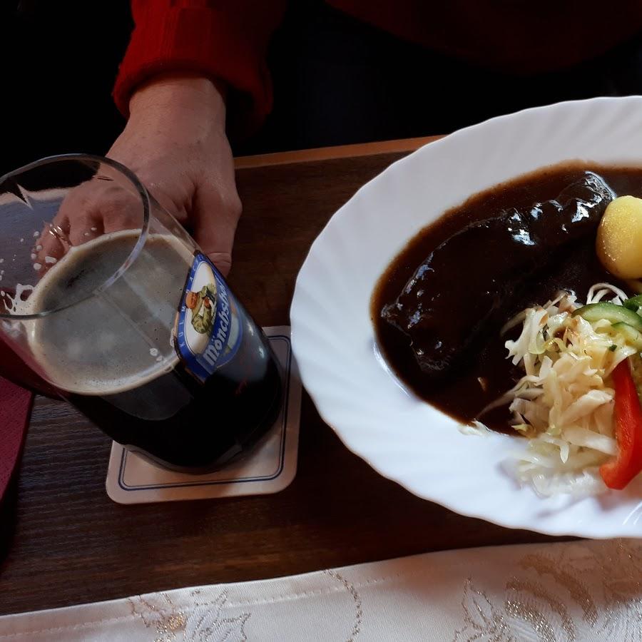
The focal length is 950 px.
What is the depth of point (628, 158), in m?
0.528
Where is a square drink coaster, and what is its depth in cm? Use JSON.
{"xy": [237, 474], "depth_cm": 46.5}
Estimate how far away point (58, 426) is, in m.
0.502
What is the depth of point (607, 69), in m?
0.639
